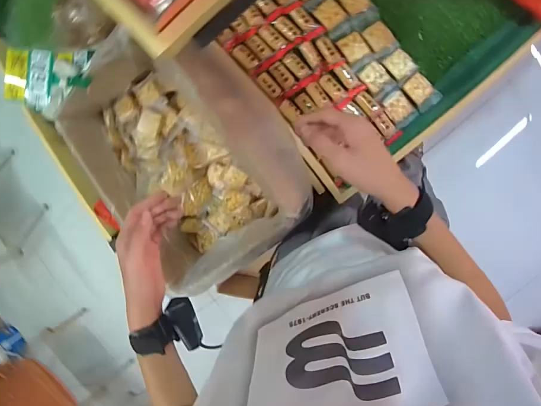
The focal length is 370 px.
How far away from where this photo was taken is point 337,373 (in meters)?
0.27

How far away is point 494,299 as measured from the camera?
1.222 feet

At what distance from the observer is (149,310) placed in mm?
418

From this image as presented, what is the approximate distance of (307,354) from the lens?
0.29m

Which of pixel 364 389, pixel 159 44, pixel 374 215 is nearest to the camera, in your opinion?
pixel 364 389

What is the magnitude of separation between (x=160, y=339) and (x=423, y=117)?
642 millimetres

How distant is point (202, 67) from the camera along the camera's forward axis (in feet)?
1.92

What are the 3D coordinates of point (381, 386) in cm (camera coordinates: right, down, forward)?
(9.2, 14.1, 24.9)

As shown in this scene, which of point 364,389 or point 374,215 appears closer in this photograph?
point 364,389

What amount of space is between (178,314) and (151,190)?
392mm

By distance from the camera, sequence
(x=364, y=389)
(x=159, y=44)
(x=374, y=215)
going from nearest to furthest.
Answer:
(x=364, y=389) → (x=159, y=44) → (x=374, y=215)

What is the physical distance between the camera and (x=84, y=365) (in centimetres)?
192.6

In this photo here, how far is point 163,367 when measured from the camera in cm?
42.8

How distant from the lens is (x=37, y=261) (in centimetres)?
180.4

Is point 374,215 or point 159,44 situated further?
point 374,215

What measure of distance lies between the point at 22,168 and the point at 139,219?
180.3cm

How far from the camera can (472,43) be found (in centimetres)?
66.5

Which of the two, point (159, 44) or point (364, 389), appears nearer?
point (364, 389)

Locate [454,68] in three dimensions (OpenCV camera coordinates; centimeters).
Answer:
(40.7, -28.1, 67.6)

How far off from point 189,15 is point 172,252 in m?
0.54

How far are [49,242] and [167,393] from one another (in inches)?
67.70

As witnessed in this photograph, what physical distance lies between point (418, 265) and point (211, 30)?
1.082 ft

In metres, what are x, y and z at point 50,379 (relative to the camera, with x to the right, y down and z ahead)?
(-1.034, 0.880, 1.383)
